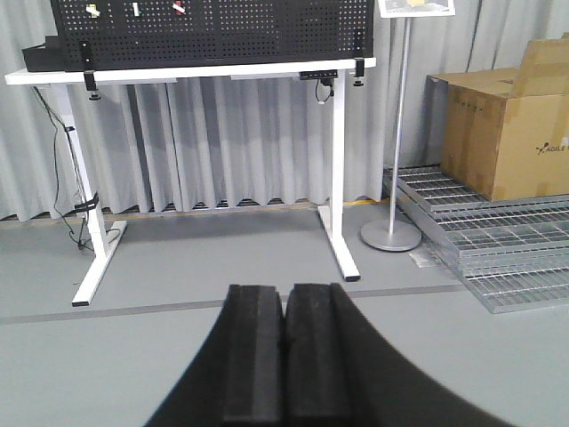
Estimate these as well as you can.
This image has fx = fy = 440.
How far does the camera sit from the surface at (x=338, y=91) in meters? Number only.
1.68
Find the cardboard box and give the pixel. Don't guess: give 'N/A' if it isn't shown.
(x=507, y=133)
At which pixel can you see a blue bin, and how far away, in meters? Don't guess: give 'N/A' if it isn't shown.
N/A
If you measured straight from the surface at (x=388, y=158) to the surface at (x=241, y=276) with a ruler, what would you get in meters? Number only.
1.13
